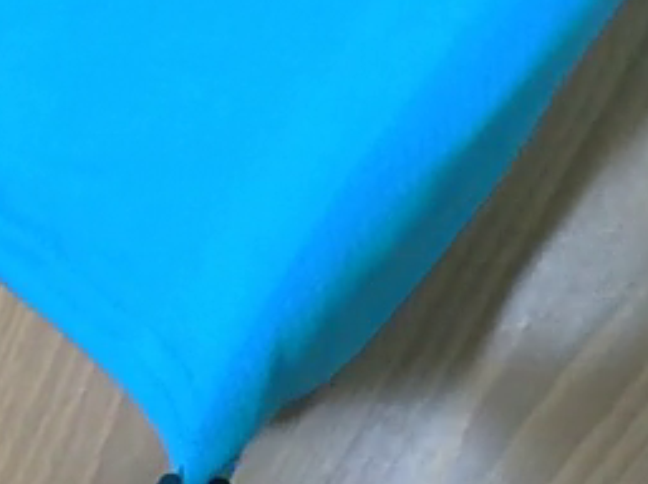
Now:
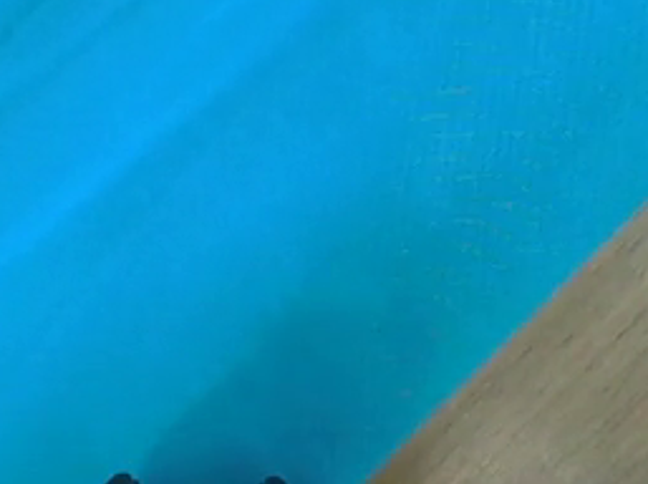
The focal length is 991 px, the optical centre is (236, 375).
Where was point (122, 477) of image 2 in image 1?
on the gripper
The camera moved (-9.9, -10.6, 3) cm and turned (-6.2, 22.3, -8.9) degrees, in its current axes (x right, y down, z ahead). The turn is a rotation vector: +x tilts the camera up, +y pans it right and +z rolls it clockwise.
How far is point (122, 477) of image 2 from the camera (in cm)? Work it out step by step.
Match in image 1: it moves with the camera, so can't triangulate
Depth ≈ 15.1 cm
